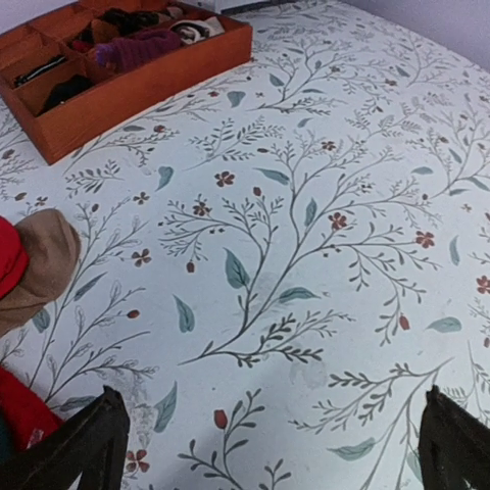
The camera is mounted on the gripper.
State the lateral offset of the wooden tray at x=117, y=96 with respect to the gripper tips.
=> 14.4 centimeters left
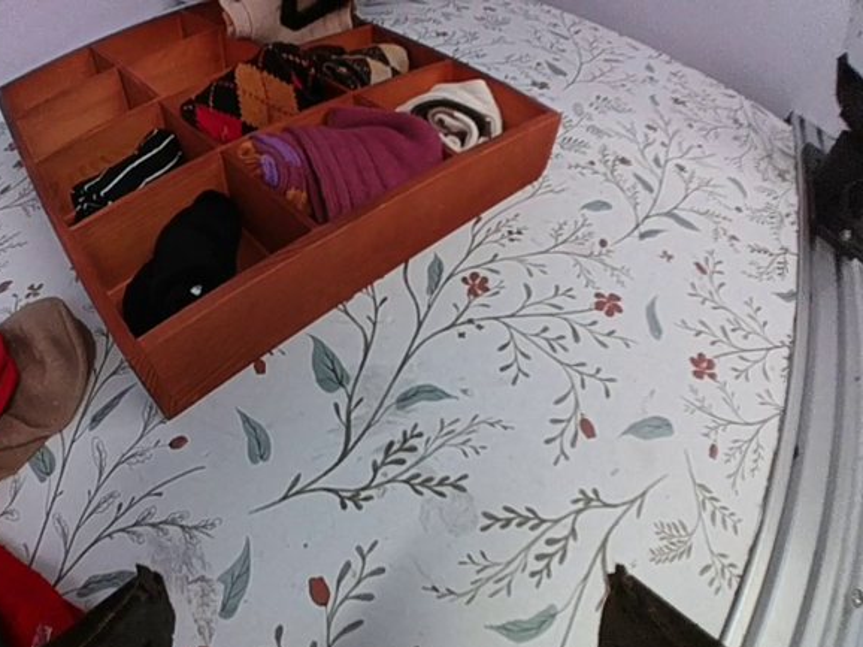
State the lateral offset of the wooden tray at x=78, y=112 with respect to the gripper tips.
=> 22.0 centimeters left
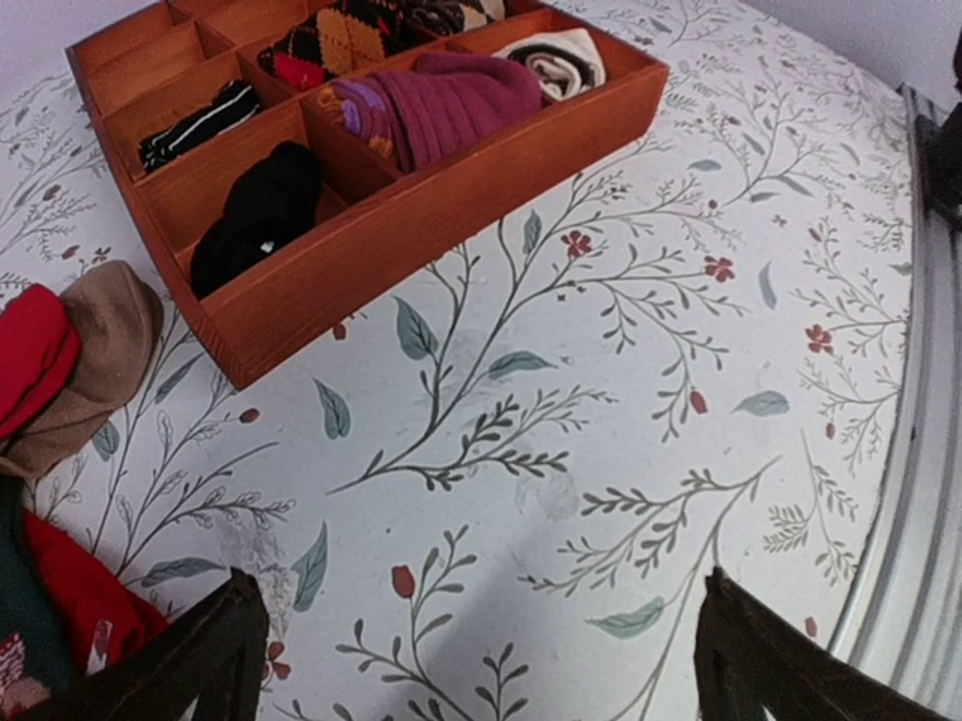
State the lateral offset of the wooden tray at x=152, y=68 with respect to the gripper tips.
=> 22.1 centimeters left
